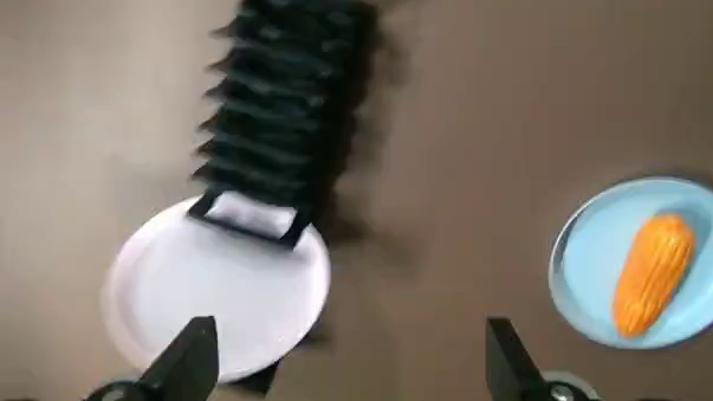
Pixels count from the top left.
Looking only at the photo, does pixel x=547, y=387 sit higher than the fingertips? No.
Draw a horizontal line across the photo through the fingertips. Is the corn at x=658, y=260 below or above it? The corn at x=658, y=260 appears above the fingertips in the photo.
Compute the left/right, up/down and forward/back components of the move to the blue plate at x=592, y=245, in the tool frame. Using the gripper's own axes, the move from the fingertips to the blue plate at x=592, y=245 is 8.8 inches right, 2.6 inches down and 11.9 inches forward.
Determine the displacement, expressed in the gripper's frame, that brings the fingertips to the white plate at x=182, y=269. It's 6.9 inches left, 3.0 inches down and 10.3 inches forward.
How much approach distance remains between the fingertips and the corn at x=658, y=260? The corn at x=658, y=260 is 10.3 inches ahead.
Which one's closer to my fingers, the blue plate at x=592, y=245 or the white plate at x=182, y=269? The nearer one: the white plate.
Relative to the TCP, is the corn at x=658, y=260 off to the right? Yes.
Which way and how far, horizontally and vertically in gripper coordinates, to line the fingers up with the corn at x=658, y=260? To center the corn at x=658, y=260 on the tool axis, the gripper moves 10.5 inches right and 2.7 inches down.
